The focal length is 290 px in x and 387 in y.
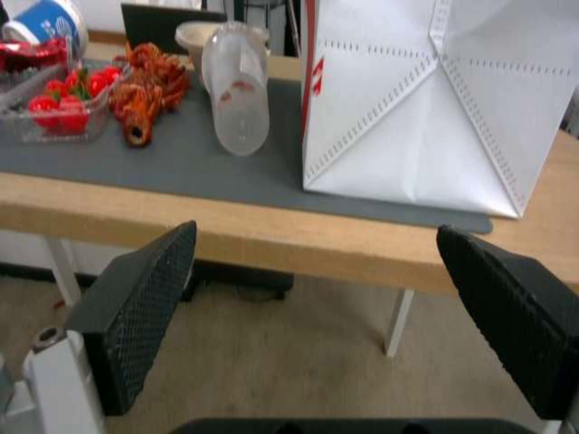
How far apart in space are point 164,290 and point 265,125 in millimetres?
238

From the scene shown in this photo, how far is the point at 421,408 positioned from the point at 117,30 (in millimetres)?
1333

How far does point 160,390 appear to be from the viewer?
3.358ft

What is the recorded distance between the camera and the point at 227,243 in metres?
0.221

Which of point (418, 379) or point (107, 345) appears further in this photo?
point (418, 379)

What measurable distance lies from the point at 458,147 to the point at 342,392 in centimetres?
97.6

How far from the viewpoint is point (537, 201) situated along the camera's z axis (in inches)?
11.13

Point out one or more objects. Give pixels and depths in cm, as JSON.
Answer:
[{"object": "takeout bag", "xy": [422, 103], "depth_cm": 23.0}]

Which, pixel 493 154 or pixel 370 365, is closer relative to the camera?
pixel 493 154

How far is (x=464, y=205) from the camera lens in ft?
0.834

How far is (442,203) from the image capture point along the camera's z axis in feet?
0.840

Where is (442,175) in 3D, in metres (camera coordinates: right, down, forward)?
(0.129, -0.027, 0.248)

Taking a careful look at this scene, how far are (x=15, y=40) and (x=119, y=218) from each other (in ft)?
1.452

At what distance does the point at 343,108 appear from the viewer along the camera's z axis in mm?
233

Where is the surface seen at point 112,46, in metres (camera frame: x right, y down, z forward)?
(-0.471, -0.342, 0.761)

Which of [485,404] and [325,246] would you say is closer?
[325,246]

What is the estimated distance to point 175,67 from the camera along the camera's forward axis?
0.482 metres

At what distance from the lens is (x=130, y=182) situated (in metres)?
0.264
